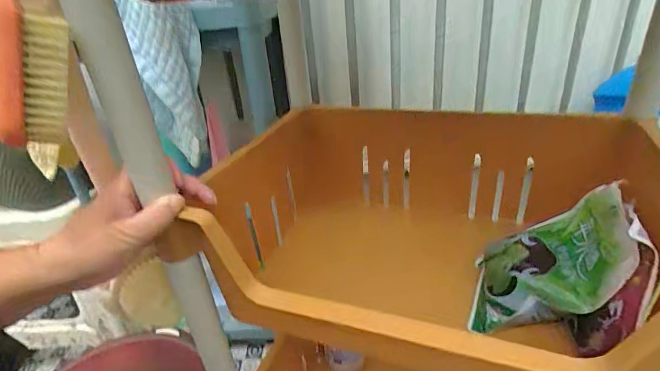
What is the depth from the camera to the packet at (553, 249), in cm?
36.0
